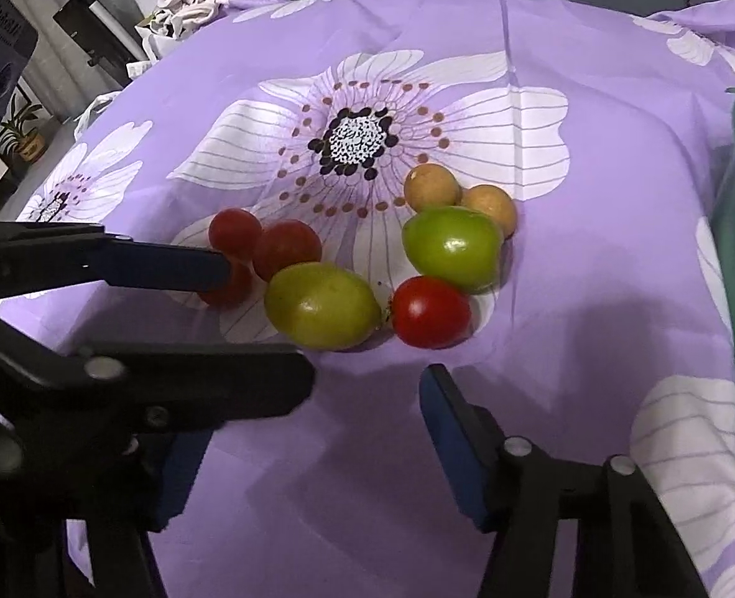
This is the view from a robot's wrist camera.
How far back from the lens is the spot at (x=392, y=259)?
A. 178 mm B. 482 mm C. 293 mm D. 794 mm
A. 178 mm
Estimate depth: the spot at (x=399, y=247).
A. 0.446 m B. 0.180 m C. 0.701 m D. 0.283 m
B. 0.180 m
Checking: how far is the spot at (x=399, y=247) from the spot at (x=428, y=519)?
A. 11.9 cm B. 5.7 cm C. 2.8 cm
A. 11.9 cm
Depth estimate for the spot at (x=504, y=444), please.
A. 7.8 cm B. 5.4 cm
A. 7.8 cm
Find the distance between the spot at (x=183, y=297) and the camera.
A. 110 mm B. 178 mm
B. 178 mm
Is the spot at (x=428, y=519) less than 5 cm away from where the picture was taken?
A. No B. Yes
A. No
